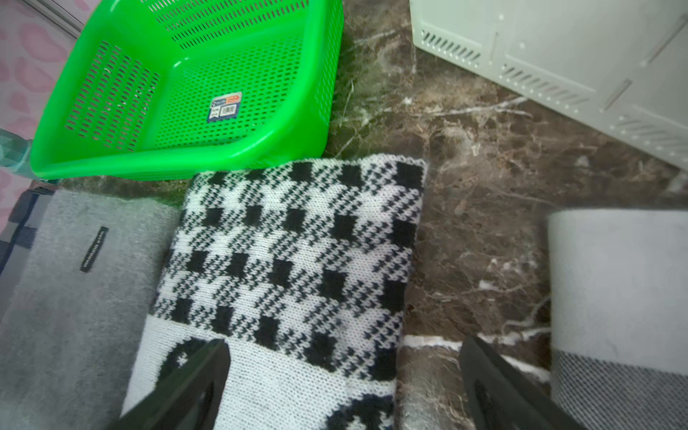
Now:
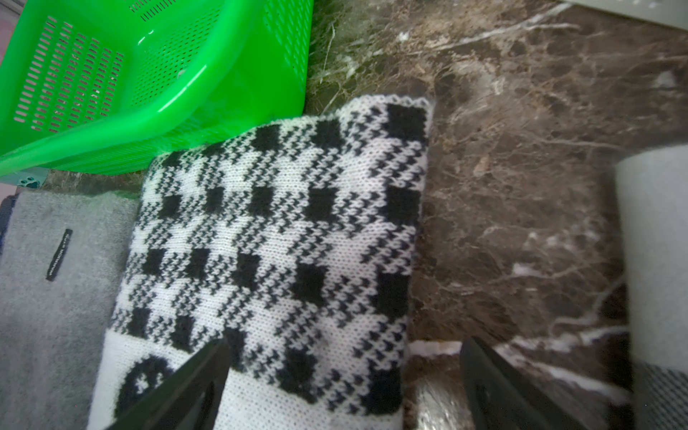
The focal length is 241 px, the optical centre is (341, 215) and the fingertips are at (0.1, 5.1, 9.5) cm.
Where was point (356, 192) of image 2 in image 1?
[372, 221]
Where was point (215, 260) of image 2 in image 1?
[253, 263]
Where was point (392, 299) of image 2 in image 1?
[393, 298]
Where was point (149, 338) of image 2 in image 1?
[191, 323]
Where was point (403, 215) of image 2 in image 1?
[404, 240]
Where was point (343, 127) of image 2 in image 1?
[363, 172]
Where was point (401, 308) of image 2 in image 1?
[399, 305]
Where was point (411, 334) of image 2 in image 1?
[404, 328]
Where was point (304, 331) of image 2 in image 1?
[327, 320]
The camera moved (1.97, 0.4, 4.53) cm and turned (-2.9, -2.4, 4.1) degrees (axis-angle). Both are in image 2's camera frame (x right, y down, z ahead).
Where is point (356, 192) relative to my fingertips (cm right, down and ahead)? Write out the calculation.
Match in image 1: (372, 221)
Lens distortion: small
With the camera's turn undone = (372, 221) rotated by (2.9, 2.4, -4.1) degrees = (382, 206)
Shift in x = 382 − 356 = 26 px
Pixels from centre = 382 − 341 = 41 px
Depth = (focal length × move right − pixels from centre × move ahead) / shift = (241 × 1.97 − 41 × 4.53) / 26 = (474.77 − 185.73) / 26 = 289.04 / 26 = 11.1 cm
Right of the camera = (x − centre x) × depth / focal length = (356 − 341) × 11.1 / 241 = 0.7 cm
Down from the camera = (y − centre y) × depth / focal length = (192 − 215) × 11.1 / 241 = -1.1 cm
From the fingertips = (right, down, depth) − fingertips = (0.7, -1.1, 11.1) − (0.1, 5.1, 9.5) = (0.6, -6.2, 1.6) cm
If I closed now, would that point be between the fingertips? no
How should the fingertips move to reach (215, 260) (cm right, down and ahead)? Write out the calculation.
Match in image 1: (253, 263)
Lens distortion: small
With the camera's turn undone = (253, 263) rotated by (2.9, 2.4, -4.1) degrees = (268, 256)
Shift in x = 268 − 215 = 53 px
Pixels from centre = 268 − 341 = -73 px
Depth = (focal length × move right − pixels from centre × move ahead) / shift = (241 × 1.97 − (-73) × 4.53) / 53 = (474.77 − (-330.69)) / 53 = 805.46 / 53 = 15.2 cm
Right of the camera ≈ -8.0 cm
Down from the camera ≈ 2.6 cm
From the fingertips = (right, down, depth) − fingertips = (-8.0, 2.6, 15.2) − (0.1, 5.1, 9.5) = (-8.1, -2.5, 5.7) cm
If I closed now, would that point be between the fingertips? no
